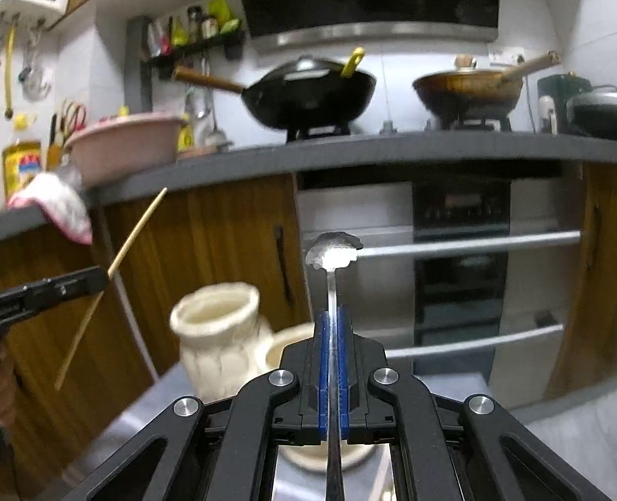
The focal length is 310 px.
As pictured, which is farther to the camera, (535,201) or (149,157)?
(149,157)

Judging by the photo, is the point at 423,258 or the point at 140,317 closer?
the point at 423,258

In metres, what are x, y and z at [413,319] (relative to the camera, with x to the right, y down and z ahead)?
(0.205, 0.138, 0.569)

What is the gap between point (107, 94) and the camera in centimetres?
90.1

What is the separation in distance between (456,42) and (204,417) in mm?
1247

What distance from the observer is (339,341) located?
10.0cm

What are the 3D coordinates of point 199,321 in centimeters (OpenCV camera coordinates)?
(-10.5, 6.8, 27.7)

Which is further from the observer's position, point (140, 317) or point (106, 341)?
point (140, 317)

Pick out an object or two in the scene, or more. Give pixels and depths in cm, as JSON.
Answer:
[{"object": "two-pot holder", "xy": [217, 331], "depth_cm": 22.6}, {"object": "spoon", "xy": [334, 257], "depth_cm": 14.6}, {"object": "dark grey worktop", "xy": [384, 147], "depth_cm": 45.7}]

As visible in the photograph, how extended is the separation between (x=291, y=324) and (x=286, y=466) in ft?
1.21

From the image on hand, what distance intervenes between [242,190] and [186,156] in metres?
0.54

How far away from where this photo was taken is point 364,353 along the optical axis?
0.313ft

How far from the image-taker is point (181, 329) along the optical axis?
0.762 ft

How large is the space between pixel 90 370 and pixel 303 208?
598mm

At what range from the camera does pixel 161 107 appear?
107.8 cm

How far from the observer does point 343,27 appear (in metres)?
0.84

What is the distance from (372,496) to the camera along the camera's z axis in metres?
0.20

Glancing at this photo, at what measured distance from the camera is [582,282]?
47.8 cm
